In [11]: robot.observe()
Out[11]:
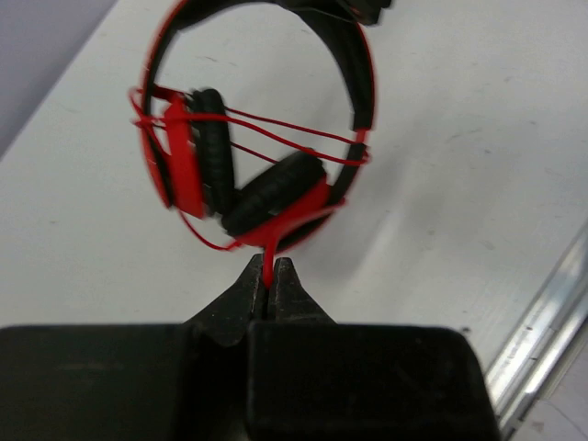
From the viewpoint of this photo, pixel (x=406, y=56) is 40.4 centimetres away.
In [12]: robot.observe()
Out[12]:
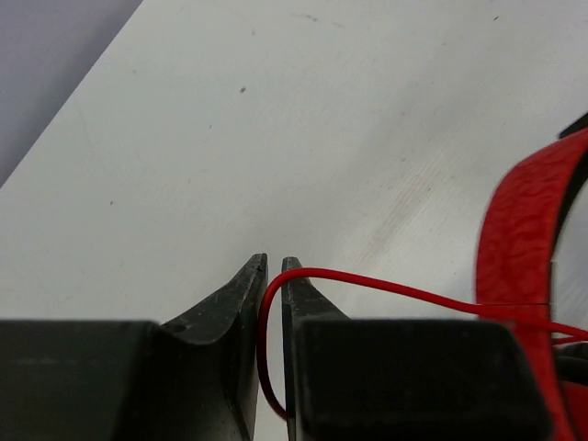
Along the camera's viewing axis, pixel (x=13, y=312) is 45.0 centimetres out.
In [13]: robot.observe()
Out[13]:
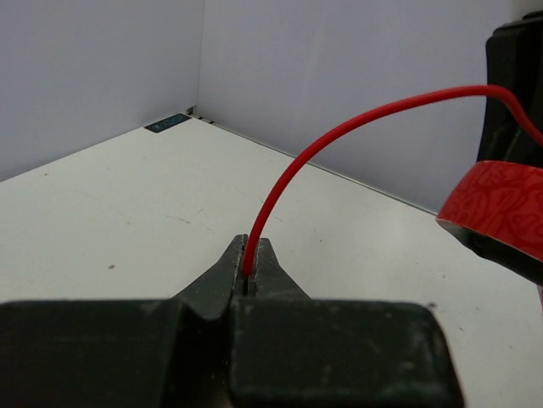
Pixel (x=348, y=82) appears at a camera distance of 60.3 centimetres.
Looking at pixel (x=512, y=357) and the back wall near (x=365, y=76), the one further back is the back wall near (x=365, y=76).
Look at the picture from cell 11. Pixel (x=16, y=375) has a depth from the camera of 3.2 centimetres.
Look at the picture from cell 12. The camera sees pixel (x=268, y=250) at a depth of 36.9 centimetres.
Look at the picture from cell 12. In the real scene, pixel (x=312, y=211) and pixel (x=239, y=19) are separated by 25.7 centimetres, point to point.
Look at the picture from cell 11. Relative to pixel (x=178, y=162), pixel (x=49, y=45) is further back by 30.0 centimetres.
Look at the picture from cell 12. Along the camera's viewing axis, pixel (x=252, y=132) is 39.9 centimetres out.
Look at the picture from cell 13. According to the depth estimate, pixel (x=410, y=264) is 45.8 centimetres from the camera.
